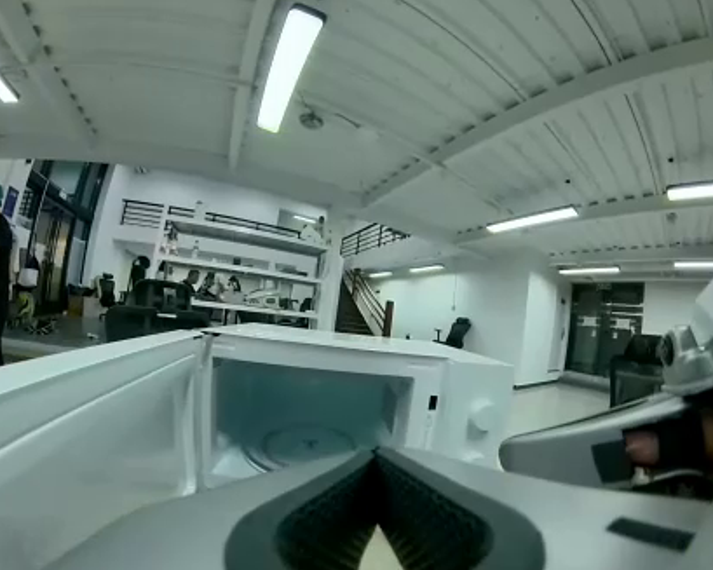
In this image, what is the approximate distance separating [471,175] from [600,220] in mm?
2166

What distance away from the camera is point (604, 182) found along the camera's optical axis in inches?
91.33

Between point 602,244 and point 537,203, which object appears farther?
point 602,244

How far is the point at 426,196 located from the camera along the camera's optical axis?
362.9 centimetres

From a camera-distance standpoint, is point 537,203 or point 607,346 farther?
point 607,346

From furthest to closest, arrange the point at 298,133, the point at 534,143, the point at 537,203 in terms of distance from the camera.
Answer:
the point at 537,203
the point at 298,133
the point at 534,143

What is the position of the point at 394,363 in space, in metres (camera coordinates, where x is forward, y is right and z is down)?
(0.346, 0.052, 0.107)

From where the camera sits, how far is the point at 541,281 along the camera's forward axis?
456.6 cm

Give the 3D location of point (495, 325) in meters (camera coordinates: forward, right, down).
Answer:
(4.754, 2.754, 0.749)

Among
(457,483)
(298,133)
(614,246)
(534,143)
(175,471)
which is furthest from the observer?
(614,246)

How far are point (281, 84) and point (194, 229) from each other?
1.846 meters

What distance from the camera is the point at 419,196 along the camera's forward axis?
368.1cm

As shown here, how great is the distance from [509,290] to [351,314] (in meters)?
3.455

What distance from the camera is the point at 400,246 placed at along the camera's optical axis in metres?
5.456

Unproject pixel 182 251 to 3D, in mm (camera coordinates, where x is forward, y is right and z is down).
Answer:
(2694, -1935, -407)

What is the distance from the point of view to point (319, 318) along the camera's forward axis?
3.557 meters

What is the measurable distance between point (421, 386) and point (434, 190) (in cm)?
355.6

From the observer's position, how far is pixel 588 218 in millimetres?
2886

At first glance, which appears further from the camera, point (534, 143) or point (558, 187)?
point (558, 187)

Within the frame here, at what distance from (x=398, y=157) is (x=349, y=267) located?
3276 millimetres

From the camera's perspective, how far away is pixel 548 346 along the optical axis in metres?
4.569

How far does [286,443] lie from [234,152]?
3.256 m

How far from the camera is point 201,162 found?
3.053 metres
